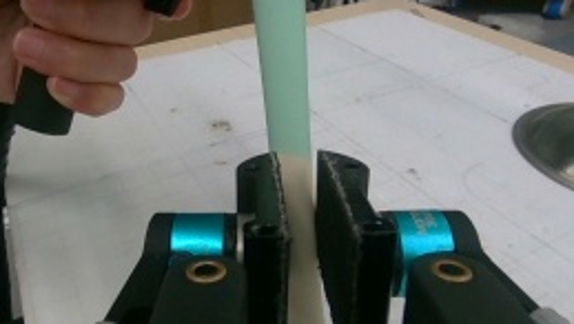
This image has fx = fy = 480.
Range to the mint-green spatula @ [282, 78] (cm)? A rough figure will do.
11 cm.
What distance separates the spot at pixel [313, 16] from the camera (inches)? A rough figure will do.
26 in.
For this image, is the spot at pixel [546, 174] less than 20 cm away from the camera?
No.
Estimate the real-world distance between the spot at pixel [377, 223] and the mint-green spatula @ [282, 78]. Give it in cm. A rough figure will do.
4 cm.
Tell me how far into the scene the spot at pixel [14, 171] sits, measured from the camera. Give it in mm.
341 mm.
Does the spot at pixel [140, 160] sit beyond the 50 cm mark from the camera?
No.
